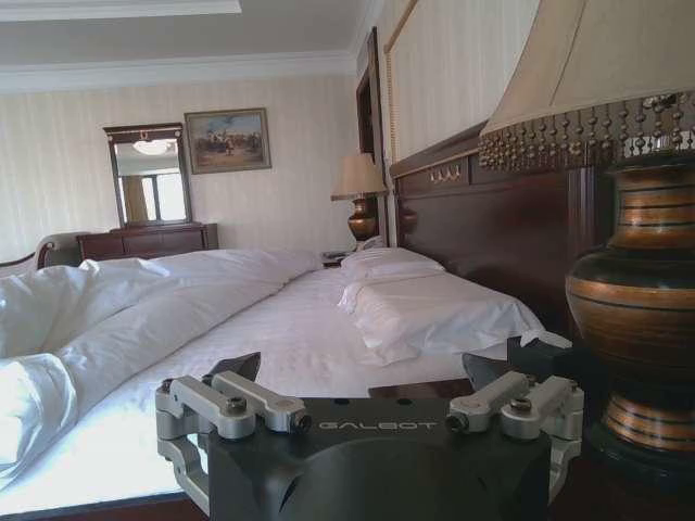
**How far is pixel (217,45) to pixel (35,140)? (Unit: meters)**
That's roughly 2.01 meters.

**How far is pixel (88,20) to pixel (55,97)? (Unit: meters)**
That's roughly 1.24 meters.

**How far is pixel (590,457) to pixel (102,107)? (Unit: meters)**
That's roughly 4.73 meters.

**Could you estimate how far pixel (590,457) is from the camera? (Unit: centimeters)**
Roughly 55 centimeters.

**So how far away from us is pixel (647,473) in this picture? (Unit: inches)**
Its depth is about 19 inches.

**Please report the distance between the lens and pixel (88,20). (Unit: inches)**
Pixel (88,20) sits about 123 inches away.

